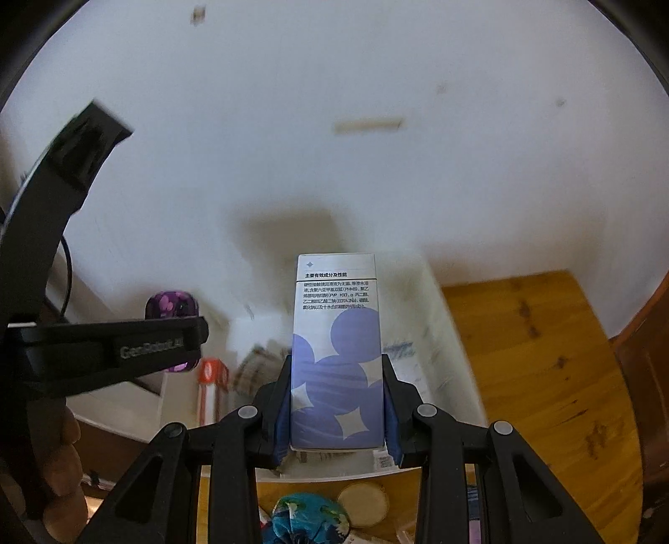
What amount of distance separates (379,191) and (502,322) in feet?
0.806

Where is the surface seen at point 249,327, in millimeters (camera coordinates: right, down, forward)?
(-122, 51, 361)

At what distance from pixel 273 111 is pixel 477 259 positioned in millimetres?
296

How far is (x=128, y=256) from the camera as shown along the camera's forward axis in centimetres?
27.2

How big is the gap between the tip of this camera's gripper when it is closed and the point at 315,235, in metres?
0.175

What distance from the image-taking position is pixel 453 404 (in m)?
0.225

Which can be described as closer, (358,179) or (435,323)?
(358,179)

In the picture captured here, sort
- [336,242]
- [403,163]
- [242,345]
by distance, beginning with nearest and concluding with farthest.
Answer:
[403,163], [336,242], [242,345]

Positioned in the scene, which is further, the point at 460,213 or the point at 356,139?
the point at 460,213

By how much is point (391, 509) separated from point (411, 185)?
12.91 inches

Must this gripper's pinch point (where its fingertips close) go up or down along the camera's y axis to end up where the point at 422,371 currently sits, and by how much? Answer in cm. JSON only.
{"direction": "down", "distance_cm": 5.2}

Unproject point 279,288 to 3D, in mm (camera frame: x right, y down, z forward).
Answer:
(-69, -6, 328)

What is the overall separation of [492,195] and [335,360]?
0.841 feet

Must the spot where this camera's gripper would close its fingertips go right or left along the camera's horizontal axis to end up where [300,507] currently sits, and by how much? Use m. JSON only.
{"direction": "left", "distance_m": 0.033}

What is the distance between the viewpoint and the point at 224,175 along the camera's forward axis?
0.212 meters

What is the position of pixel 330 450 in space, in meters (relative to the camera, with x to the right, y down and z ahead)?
(-0.001, 0.060, 0.085)

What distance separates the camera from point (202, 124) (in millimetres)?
171

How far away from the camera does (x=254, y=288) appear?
327 mm

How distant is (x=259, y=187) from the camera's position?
227 millimetres

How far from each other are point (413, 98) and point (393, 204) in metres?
0.109

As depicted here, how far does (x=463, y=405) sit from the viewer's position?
203mm

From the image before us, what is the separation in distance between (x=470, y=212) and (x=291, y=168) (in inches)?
7.69

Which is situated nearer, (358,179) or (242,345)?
(358,179)

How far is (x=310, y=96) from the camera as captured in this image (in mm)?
162

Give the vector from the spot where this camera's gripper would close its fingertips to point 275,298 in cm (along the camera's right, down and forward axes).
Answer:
(-7.8, -2.9, 21.3)

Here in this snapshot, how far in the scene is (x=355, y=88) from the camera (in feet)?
0.517

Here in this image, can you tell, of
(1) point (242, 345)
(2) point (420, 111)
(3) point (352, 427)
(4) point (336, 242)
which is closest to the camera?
(3) point (352, 427)
